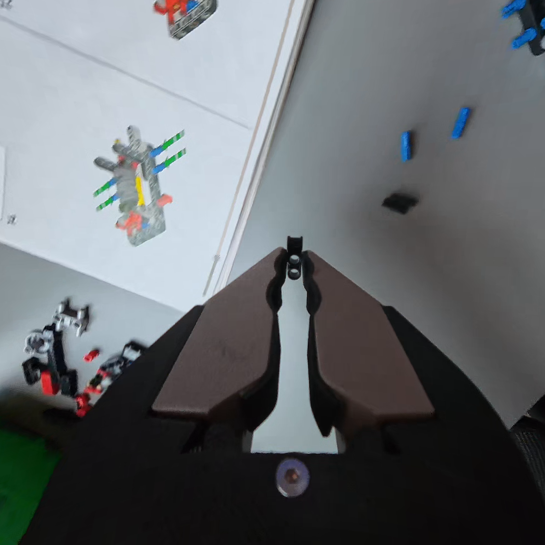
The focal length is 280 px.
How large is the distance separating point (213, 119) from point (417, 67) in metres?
0.123

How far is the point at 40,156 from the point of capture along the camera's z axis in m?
0.208

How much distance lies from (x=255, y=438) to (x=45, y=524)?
0.229 meters

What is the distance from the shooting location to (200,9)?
0.540 ft

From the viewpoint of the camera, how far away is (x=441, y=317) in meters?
0.195

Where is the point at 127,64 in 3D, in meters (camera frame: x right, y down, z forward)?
(-0.084, -0.124, 0.181)

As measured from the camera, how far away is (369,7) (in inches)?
6.10

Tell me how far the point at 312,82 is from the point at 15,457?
37.9 centimetres

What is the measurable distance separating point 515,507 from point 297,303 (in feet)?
0.551

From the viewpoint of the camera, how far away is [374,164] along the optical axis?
0.176 m

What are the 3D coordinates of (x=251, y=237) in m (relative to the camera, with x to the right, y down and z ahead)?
(-0.013, -0.024, 0.202)

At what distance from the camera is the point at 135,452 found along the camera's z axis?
0.058 m

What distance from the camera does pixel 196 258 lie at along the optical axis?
0.212 m

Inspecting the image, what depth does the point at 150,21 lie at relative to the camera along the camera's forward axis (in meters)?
0.171

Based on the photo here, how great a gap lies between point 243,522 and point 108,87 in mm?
229

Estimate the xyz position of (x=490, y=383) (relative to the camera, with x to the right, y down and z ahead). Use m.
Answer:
(0.169, 0.085, 0.202)

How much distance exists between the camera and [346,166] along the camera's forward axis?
17.9cm
